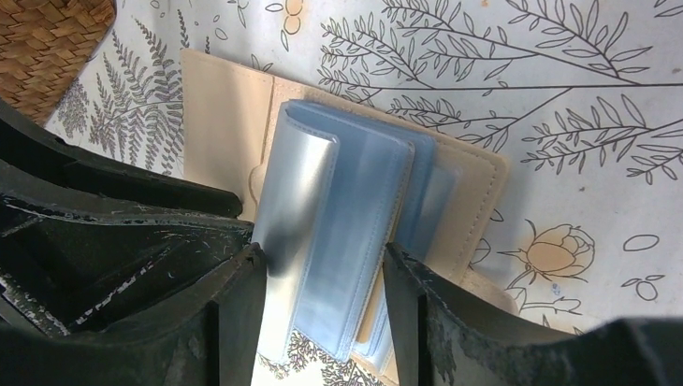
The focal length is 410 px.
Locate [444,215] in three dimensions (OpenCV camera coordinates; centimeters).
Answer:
(3.7, 0.8, 14.6)

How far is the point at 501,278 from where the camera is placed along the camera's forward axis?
13.8 centimetres

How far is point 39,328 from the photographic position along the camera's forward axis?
0.127 m

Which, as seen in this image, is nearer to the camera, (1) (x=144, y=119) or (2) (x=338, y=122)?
(2) (x=338, y=122)

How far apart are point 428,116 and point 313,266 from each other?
0.225 ft

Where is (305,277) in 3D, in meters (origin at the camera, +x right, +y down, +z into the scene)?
(-0.014, 0.032, 0.153)

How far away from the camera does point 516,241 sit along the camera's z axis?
133 millimetres

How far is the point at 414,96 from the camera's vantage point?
0.146 metres

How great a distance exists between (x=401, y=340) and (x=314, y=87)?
0.349ft

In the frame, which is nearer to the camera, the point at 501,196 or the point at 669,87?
the point at 669,87

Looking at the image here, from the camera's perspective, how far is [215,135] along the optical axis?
0.205 metres

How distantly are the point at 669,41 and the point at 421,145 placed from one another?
68 mm

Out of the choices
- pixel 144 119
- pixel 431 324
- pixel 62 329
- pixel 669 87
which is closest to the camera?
pixel 431 324

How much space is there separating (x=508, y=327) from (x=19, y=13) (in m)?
0.276

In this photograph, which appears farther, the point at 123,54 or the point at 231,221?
the point at 123,54

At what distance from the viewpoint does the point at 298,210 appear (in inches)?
5.52

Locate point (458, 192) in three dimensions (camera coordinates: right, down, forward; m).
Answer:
(0.040, 0.000, 0.142)

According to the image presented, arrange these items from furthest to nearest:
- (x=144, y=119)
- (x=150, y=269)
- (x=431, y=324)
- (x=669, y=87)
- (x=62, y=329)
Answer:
(x=144, y=119)
(x=150, y=269)
(x=62, y=329)
(x=669, y=87)
(x=431, y=324)

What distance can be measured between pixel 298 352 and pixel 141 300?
0.083m

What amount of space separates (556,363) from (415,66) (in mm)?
119

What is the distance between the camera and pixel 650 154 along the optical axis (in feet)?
0.363

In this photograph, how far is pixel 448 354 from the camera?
2.81 inches

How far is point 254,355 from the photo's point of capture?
124 mm
